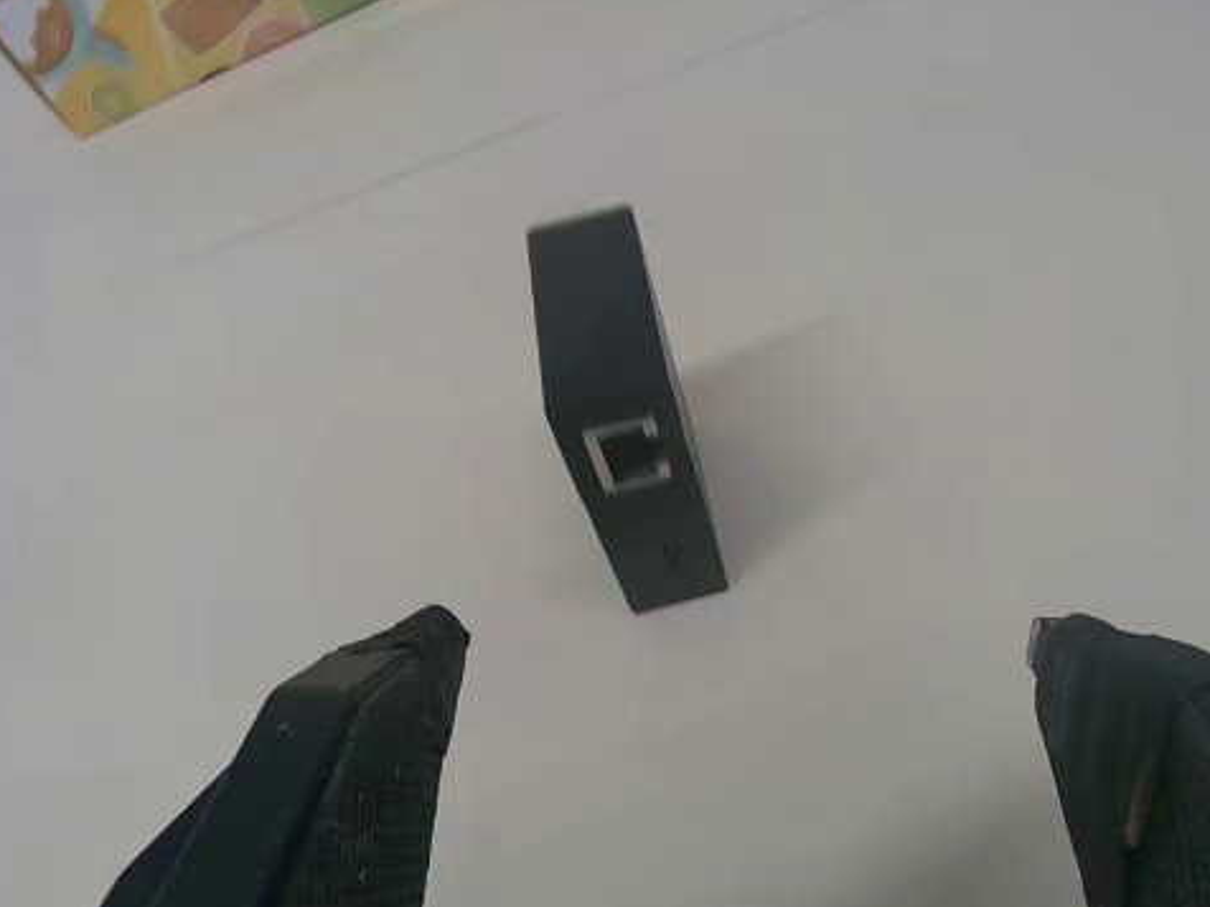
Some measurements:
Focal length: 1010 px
The true width of the small black box at (616, 407) is 2 centimeters.
Based on the photo, the length of the small black box at (616, 407) is estimated at 6 centimeters.
In this image, the depth of the small black box at (616, 407) is roughly 14 centimeters.
